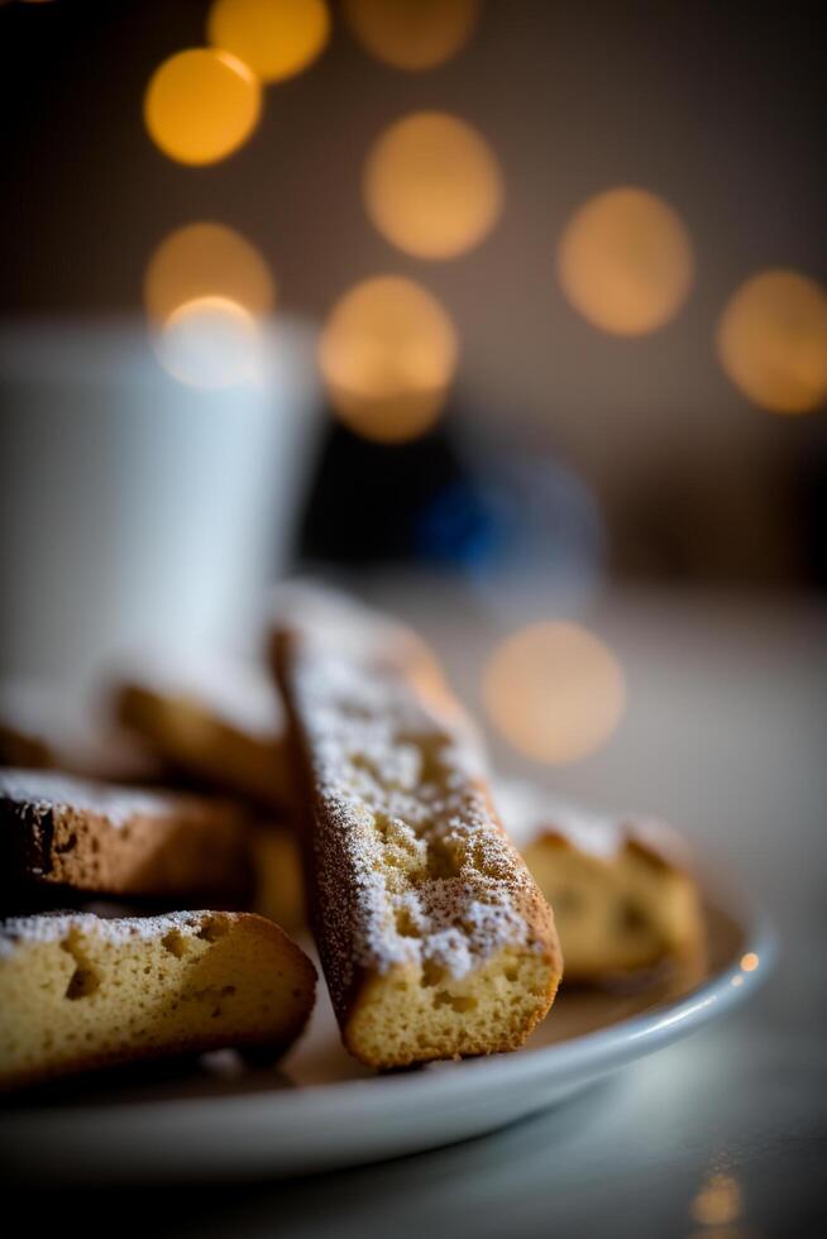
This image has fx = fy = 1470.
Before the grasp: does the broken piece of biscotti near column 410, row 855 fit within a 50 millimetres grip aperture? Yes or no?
yes

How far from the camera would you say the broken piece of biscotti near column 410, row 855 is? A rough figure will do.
roughly 166 millimetres

